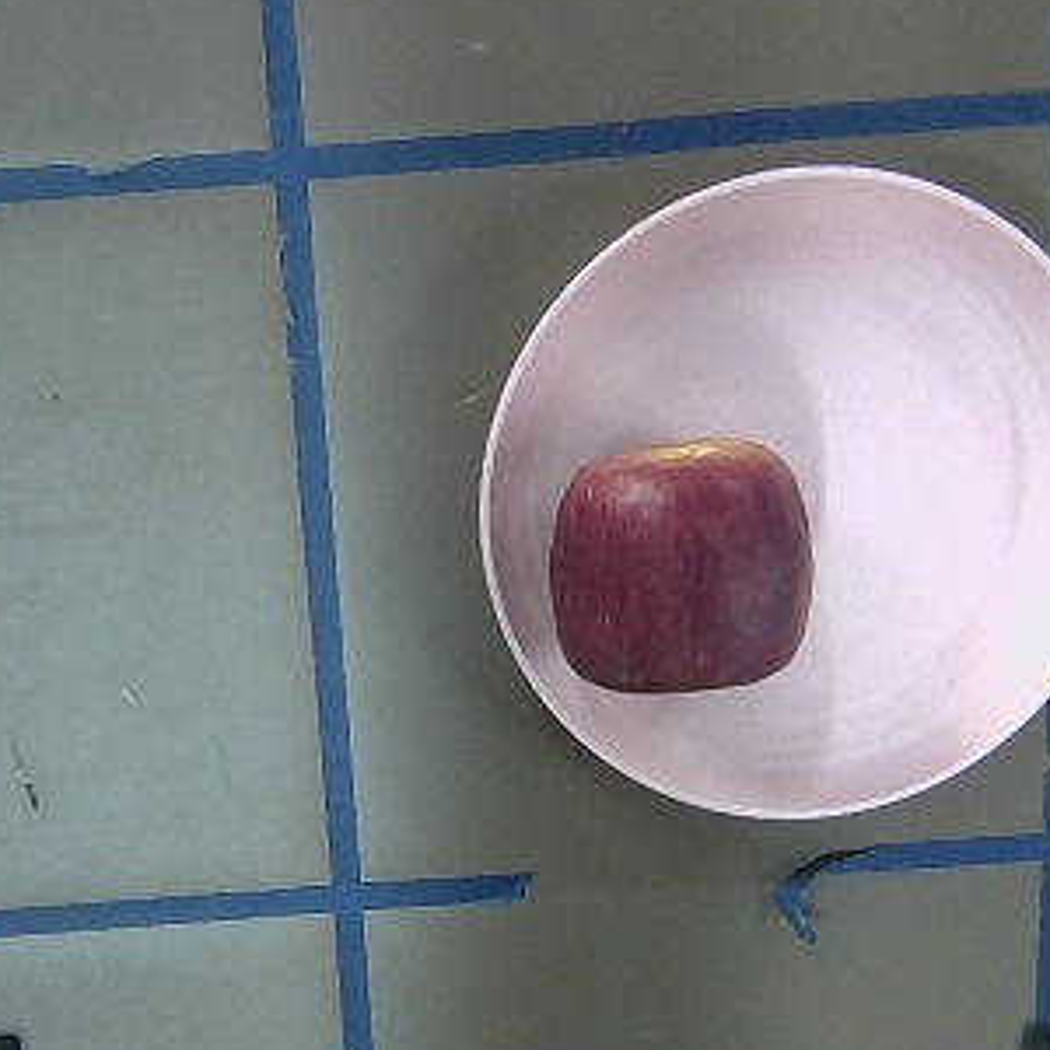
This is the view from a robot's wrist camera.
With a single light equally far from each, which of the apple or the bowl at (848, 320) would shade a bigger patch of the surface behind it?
the bowl

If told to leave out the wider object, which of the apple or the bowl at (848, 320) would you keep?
the apple

